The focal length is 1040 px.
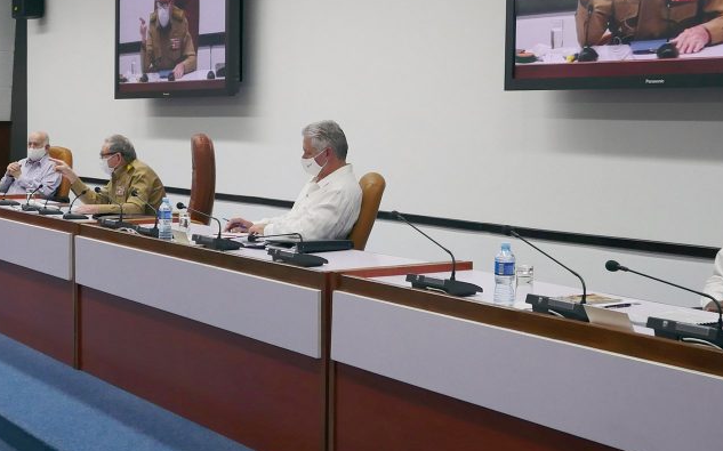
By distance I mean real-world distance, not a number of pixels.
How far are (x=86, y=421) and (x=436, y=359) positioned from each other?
155 centimetres

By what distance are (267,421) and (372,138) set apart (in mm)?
2964

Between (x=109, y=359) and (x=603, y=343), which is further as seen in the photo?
(x=109, y=359)

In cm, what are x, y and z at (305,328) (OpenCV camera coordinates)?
(-16, 30, 307)

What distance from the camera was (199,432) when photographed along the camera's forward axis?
11.6ft

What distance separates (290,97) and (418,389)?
410cm

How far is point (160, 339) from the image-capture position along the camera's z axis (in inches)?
151

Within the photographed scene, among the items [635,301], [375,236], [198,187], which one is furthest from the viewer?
[375,236]

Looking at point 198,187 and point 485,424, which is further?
point 198,187

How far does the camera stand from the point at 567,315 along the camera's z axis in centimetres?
238

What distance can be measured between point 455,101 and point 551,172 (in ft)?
2.55

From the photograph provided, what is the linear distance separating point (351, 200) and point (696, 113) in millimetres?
1482

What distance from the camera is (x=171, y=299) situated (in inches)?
145

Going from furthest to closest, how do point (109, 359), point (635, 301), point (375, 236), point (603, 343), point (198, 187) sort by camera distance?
point (375, 236)
point (198, 187)
point (109, 359)
point (635, 301)
point (603, 343)

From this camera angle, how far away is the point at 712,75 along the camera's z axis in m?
3.98

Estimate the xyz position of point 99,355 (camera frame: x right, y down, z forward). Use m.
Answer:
(-1.05, 0.52, 4.24)

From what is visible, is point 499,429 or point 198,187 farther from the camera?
point 198,187

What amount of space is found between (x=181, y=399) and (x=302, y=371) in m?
0.76

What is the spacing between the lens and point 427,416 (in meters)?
2.69

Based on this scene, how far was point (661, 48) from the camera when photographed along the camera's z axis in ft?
13.6

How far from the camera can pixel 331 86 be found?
6268mm

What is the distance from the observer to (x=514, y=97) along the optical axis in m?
5.06

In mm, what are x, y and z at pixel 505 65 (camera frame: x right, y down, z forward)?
(676, -751, 4823)
